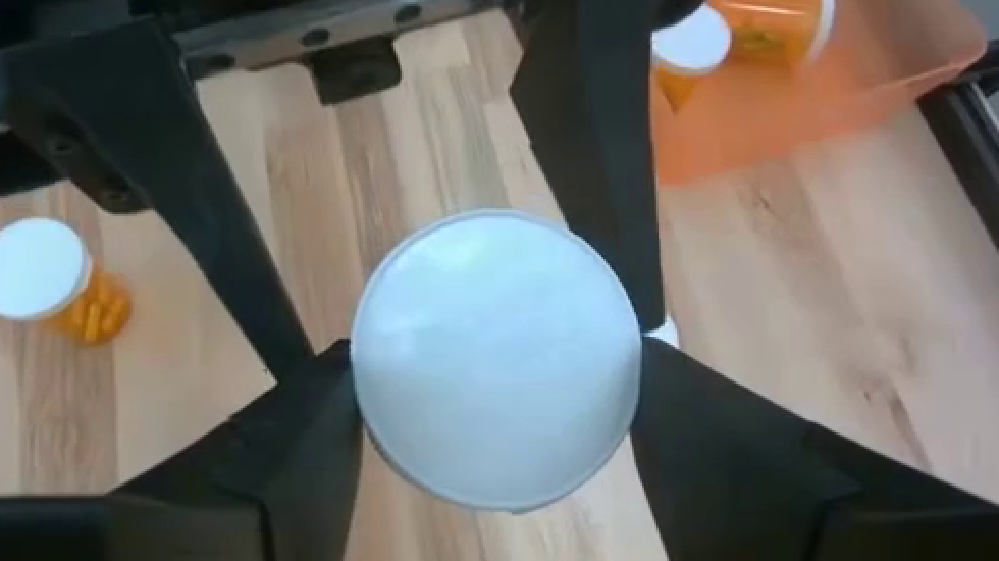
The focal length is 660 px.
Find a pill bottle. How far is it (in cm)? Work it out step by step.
Position in the image: (43, 284)
Endpoints: (42, 323), (71, 230)
Apparent size = √((71 − 42)² + (323 − 230)²) = 97 px
True size ≈ 4.2 cm
Distance = focal length × true size / apparent size = 660 × 4.2 / 97 = 28.6 cm
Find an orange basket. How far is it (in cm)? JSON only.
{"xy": [908, 54], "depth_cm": 38.7}
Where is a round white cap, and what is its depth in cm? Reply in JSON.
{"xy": [690, 43], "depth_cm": 33.6}
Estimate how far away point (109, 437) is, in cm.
32.1
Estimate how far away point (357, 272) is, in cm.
35.8
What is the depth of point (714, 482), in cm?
7.4
